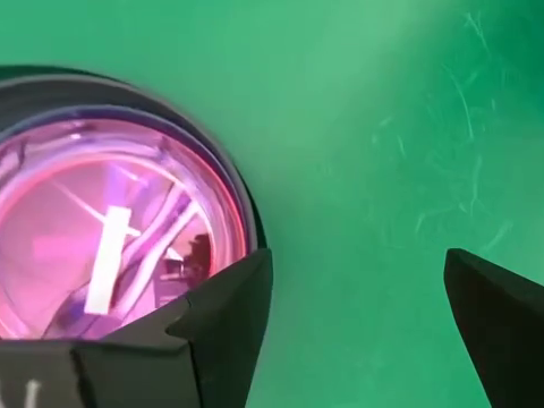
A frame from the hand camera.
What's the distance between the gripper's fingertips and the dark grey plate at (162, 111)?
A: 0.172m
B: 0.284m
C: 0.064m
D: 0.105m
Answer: A
